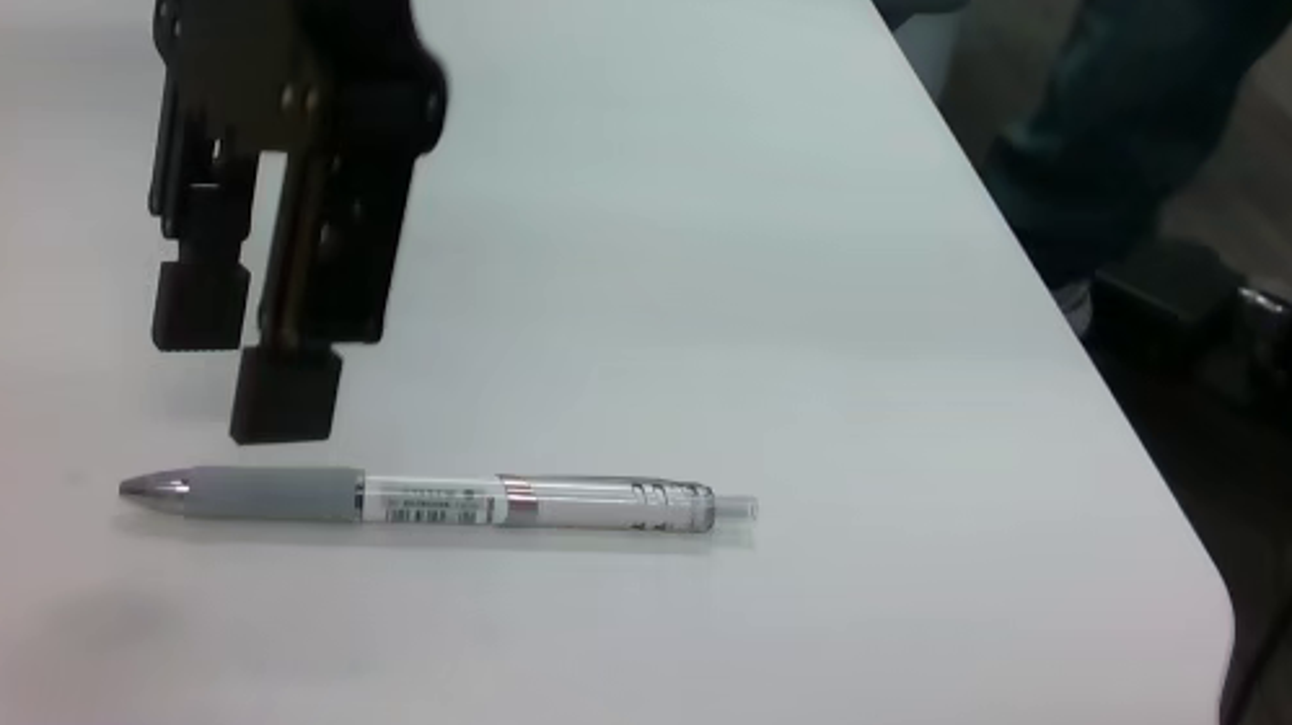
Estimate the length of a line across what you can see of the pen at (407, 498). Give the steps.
Physical span ≈ 15.3 cm
Endpoints: (120, 490), (754, 509)
Apparent span = √((754 - 120)² + (509 - 490)²) = 634 px
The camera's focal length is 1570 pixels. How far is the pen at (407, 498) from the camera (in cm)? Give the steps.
Distance = focal length × physical span / apparent span = 1570 × 15.3 / 634 = 37.9 cm
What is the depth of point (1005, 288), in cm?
49.3
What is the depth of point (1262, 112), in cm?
243.8
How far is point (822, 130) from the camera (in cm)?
57.5
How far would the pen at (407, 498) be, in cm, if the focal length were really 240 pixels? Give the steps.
Distance = focal length × physical span / apparent span = 240 × 15.3 / 634 = 5.8 cm
